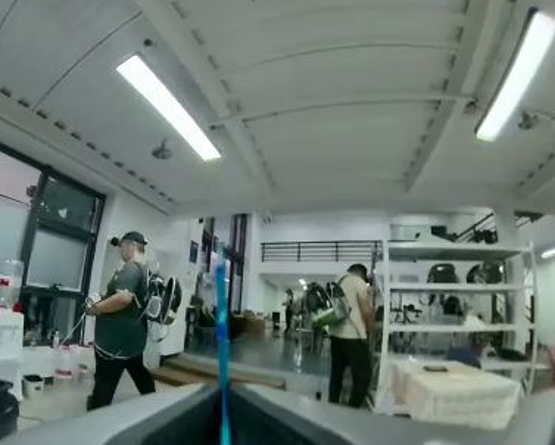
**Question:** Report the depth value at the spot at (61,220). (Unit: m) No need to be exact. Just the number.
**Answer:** 1.9

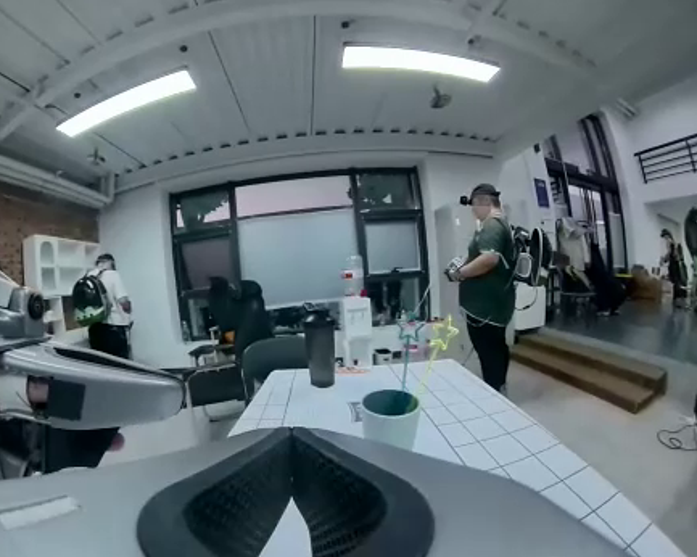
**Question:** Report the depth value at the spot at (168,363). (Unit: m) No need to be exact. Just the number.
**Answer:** 2.5

